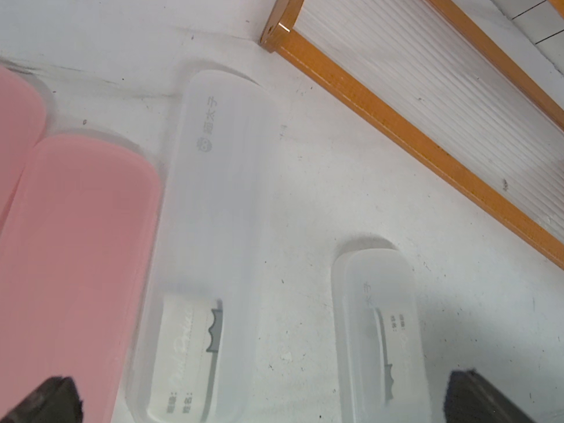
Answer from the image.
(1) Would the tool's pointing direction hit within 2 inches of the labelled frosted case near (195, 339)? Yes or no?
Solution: no
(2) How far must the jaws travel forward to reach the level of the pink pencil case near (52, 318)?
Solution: Something like 8.7 centimetres.
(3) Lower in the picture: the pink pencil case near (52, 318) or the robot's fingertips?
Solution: The robot's fingertips are lower in the picture.
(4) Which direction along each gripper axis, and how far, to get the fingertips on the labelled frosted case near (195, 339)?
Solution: It's 3.3 centimetres to the left, 11.3 centimetres down and 11.1 centimetres forward.
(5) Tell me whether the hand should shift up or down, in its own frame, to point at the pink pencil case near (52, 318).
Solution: To aim directly at the pink pencil case near (52, 318), the end effector must shift, in its own frame, down.
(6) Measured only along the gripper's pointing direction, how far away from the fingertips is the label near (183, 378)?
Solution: About 9.6 centimetres.
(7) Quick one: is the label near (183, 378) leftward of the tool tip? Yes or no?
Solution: yes
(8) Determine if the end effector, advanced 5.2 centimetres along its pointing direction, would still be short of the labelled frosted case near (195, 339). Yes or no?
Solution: yes
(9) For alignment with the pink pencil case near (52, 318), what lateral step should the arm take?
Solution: Approximately 10.2 centimetres to the left.
